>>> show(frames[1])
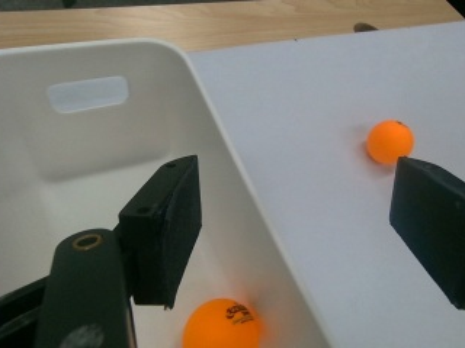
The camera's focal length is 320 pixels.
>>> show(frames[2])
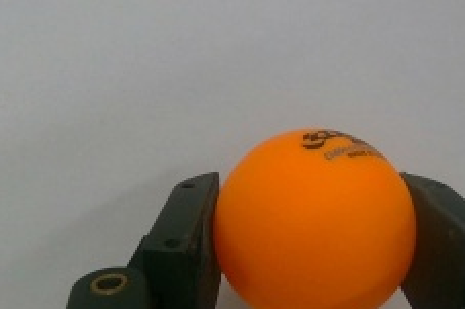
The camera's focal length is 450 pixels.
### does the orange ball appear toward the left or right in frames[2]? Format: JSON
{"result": "right"}

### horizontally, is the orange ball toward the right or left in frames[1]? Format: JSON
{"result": "right"}

